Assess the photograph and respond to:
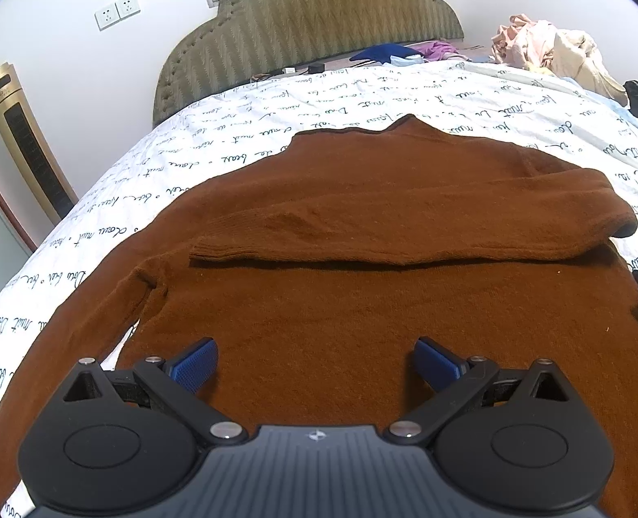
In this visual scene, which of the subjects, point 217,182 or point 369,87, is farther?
point 369,87

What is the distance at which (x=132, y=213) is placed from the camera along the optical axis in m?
0.324

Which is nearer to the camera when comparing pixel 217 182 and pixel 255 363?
pixel 255 363

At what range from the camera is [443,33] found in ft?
5.086

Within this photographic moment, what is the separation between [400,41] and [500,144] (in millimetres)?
1640

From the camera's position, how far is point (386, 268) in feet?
0.655

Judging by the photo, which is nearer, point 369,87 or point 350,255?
point 350,255

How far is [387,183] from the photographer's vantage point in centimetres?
27.2

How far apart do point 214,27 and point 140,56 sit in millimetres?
314

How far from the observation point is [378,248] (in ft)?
0.667

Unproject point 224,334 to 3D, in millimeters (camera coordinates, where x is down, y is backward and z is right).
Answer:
(48, -183, -60)

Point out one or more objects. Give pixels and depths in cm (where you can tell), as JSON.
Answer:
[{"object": "gold tower appliance", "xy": [26, 147]}, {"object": "brown knit sweater", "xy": [361, 289], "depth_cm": 19.1}, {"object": "green padded headboard", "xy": [300, 40], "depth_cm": 112.5}]

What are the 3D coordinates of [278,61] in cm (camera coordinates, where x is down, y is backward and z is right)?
(-87.3, -113.0, -17.6)

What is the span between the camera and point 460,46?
1.393m

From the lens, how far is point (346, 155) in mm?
322

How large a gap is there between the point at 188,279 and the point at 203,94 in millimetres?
1113

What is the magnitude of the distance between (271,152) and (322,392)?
32.0 centimetres

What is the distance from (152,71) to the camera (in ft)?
2.898
